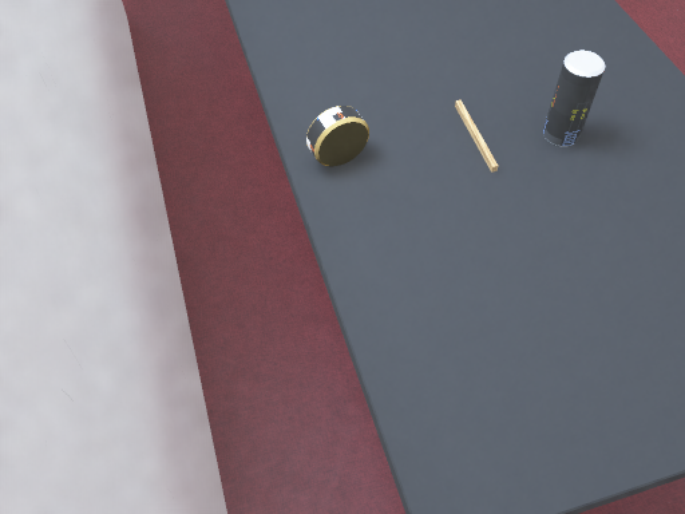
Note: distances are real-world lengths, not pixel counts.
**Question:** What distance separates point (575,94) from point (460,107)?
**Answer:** About 178mm

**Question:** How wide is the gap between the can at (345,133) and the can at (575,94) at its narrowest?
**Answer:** About 259mm

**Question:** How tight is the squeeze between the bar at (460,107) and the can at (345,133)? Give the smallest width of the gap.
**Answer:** About 159mm

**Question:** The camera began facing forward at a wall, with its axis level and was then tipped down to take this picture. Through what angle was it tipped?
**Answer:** About 54 deg

